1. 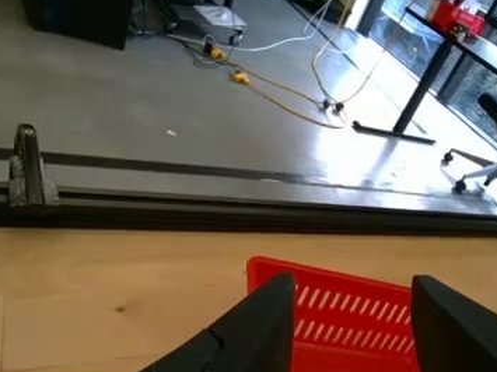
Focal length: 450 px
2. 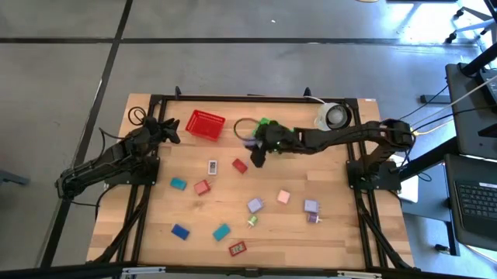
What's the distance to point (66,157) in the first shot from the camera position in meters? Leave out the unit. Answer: 1.780
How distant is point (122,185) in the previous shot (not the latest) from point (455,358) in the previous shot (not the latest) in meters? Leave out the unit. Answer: 1.747
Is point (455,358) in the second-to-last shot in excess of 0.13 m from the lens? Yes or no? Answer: No
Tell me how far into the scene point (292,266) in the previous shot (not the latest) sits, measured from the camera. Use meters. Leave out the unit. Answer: 0.258
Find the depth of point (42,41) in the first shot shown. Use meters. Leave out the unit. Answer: 2.458
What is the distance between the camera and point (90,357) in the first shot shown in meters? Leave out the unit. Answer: 0.243
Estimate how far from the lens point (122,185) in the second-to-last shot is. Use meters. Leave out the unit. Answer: 1.749
